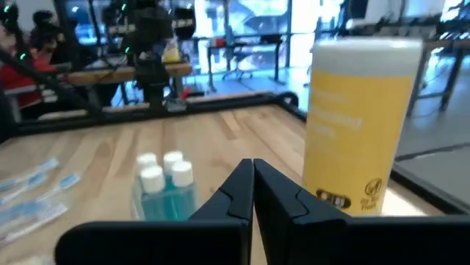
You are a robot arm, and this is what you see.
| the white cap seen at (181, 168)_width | 2 cm |
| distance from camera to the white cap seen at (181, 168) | 26 cm |
